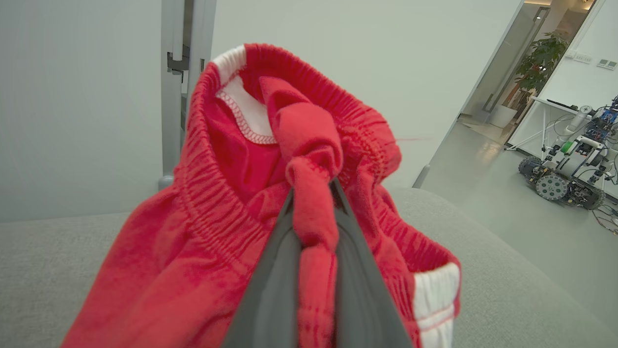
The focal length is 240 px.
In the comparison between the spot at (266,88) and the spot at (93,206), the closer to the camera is the spot at (266,88).
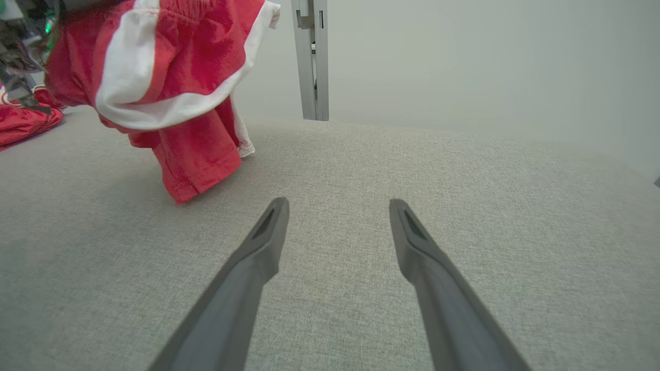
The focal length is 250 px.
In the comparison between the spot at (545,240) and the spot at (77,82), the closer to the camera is the spot at (77,82).
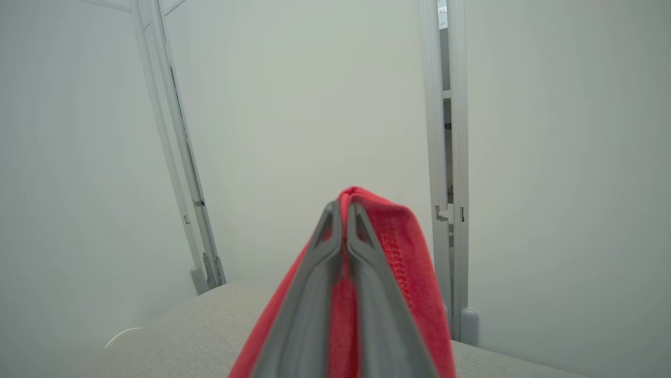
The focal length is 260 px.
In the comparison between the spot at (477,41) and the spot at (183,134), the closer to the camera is the spot at (477,41).
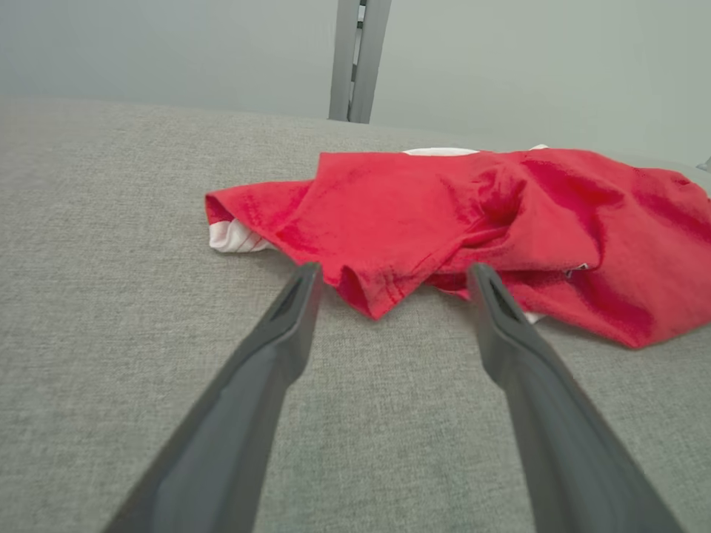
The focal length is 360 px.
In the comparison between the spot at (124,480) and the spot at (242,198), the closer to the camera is the spot at (124,480).
